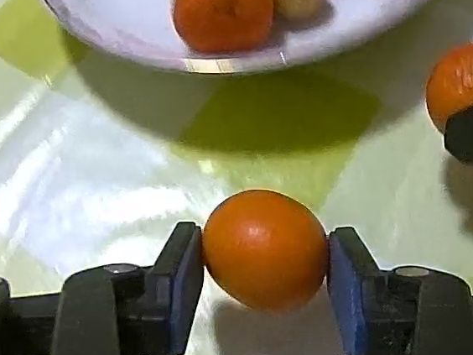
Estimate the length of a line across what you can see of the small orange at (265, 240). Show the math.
Real span ≈ 2.9 cm
Endpoints: (265, 190), (265, 310)
Span in pixels = 310 - 190 = 120 px
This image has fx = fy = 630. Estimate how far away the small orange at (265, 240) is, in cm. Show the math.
Depth = focal length × real span / span in pixels = 630 × 2.9 / 120 = 15.2 cm
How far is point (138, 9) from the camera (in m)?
0.242
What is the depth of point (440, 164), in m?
0.204
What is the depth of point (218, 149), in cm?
21.4
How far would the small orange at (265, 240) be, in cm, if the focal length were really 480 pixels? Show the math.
Depth = focal length × real span / span in pixels = 480 × 2.9 / 120 = 11.6 cm
